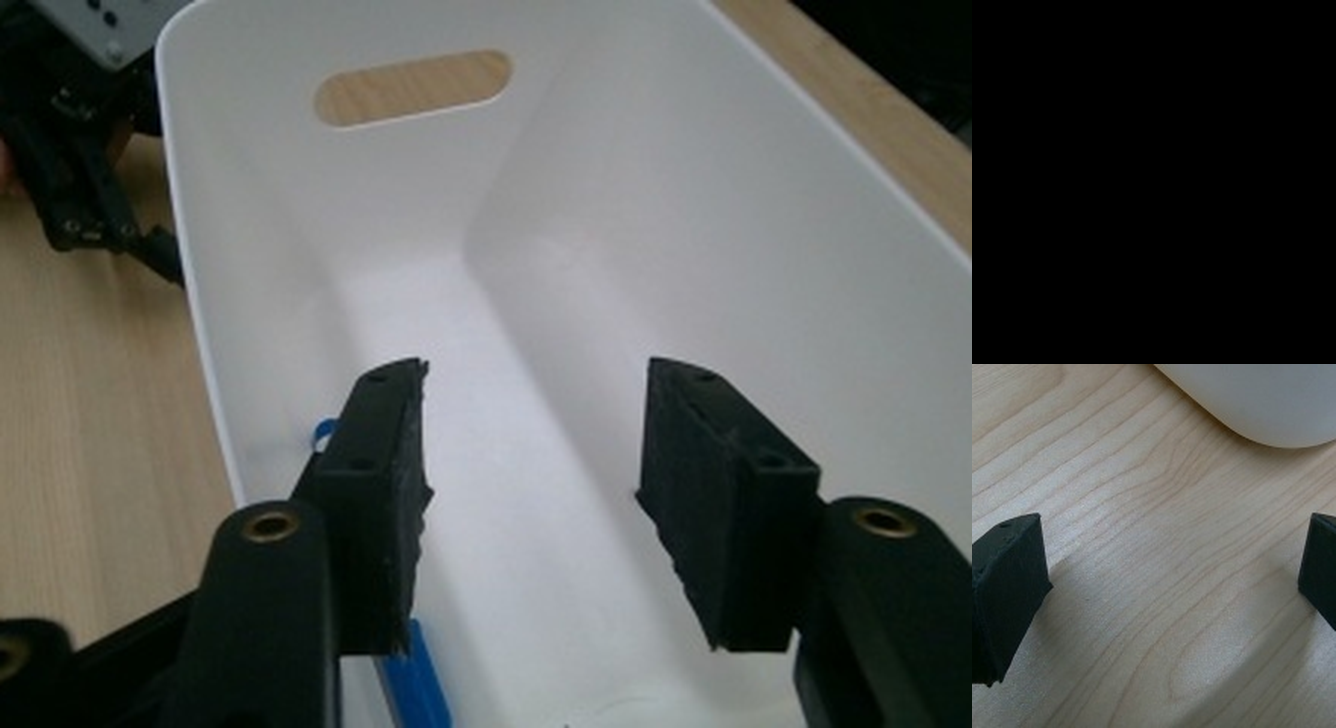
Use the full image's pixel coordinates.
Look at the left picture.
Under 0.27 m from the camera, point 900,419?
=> yep
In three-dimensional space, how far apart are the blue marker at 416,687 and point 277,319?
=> 0.160 m
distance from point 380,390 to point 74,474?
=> 0.240 m
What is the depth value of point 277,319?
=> 0.287 m
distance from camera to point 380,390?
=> 0.093 m
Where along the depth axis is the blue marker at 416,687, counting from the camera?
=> 0.226 m
